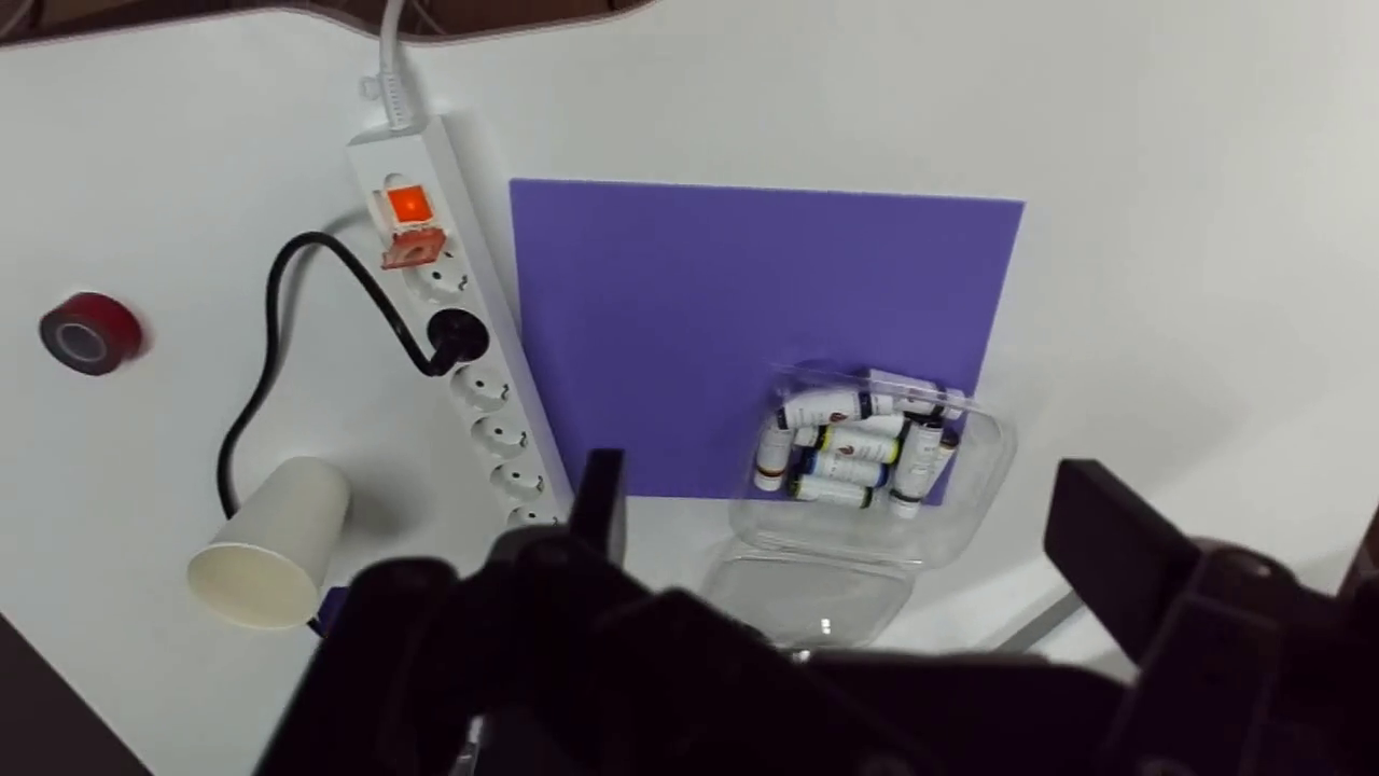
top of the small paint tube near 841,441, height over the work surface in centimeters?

3.3

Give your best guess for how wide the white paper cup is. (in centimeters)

8.0

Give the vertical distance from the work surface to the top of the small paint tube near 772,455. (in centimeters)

3.7

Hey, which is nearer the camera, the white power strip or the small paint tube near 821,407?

white power strip

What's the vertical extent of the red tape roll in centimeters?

2.6

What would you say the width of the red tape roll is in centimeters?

5.8

